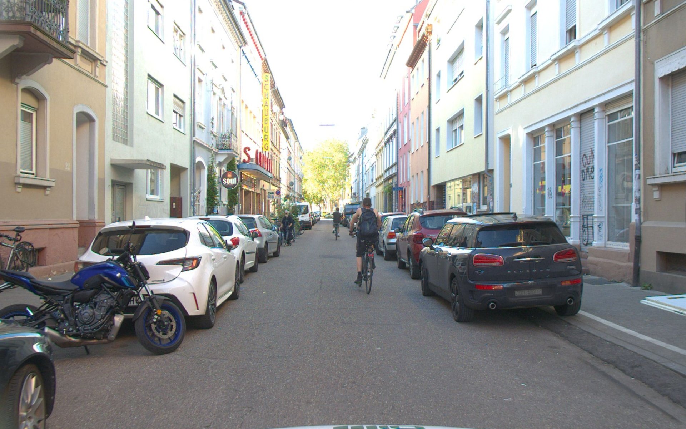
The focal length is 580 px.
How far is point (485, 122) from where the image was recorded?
21199 millimetres

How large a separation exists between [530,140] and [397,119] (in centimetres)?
3113

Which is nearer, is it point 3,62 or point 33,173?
point 3,62

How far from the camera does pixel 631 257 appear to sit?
11241mm

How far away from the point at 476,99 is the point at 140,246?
18.3 metres

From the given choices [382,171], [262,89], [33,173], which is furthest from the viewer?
[382,171]

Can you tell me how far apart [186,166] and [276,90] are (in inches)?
1553

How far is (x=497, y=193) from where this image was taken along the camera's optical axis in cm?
2023

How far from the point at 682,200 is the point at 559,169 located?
18.9 feet

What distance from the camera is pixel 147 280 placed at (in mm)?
6349

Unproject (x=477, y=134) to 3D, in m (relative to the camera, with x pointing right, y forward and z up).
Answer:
(4.98, 22.32, 2.81)

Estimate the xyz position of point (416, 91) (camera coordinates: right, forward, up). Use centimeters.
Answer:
(439, 3763, 743)

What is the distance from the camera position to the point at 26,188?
11.4 meters

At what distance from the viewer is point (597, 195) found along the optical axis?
12.8 metres

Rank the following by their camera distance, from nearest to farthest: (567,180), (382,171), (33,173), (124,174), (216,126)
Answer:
(33,173)
(567,180)
(124,174)
(216,126)
(382,171)

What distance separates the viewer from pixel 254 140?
154 ft

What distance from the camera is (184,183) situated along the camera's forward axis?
81.9ft

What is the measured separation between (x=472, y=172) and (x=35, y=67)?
16.2m

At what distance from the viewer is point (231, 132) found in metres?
35.8

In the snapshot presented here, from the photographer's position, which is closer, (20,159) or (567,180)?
(20,159)

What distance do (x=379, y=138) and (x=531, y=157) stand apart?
1913 inches

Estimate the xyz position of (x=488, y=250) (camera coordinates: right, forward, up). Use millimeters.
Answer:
(1917, 7892, -518)
